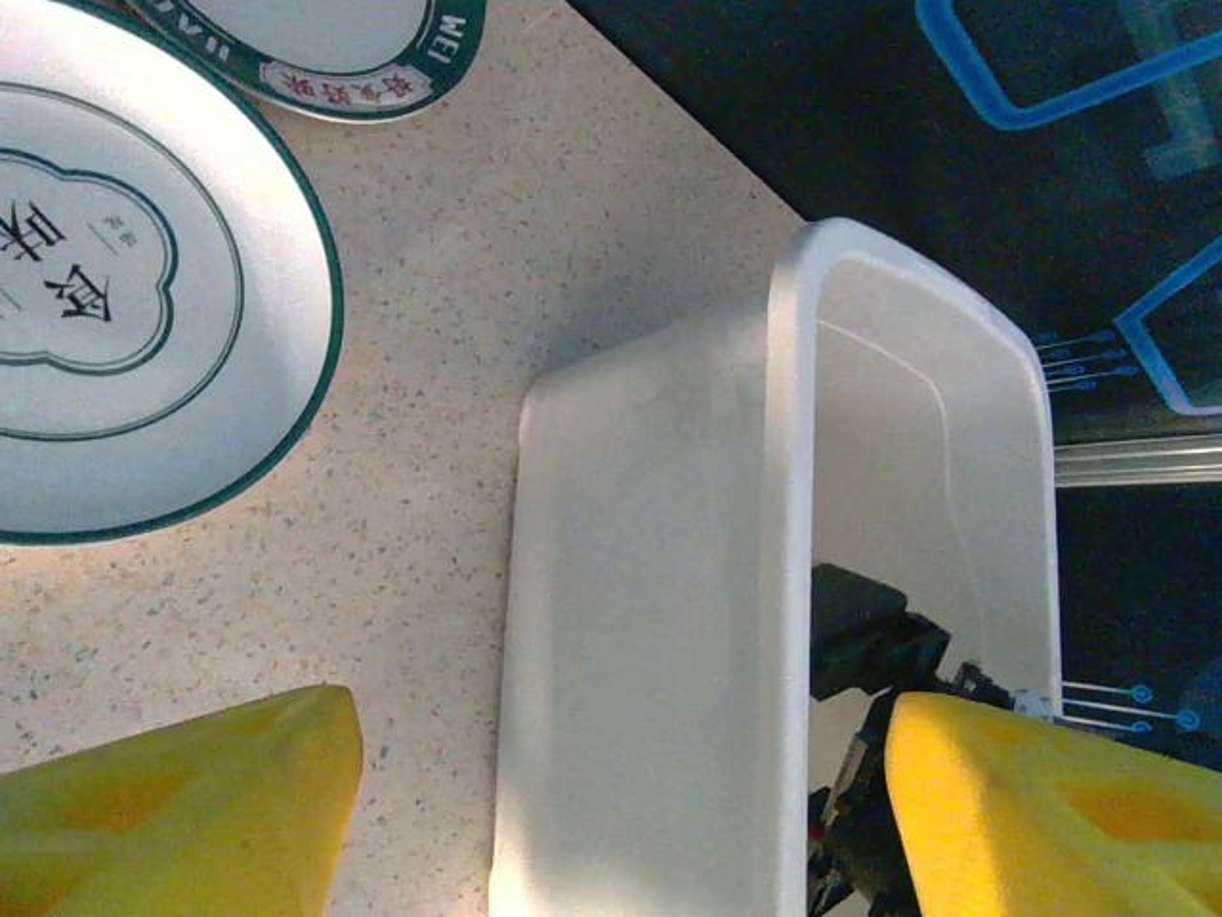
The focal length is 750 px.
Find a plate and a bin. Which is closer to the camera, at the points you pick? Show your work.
Plate: pixel (172, 297), depth ≈ 27.1 cm
Bin: pixel (850, 419), depth ≈ 43.2 cm
Depths: 27.1 < 43.2
Answer: plate
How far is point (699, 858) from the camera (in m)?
0.229
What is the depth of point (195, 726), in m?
0.078
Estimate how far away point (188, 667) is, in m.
0.267
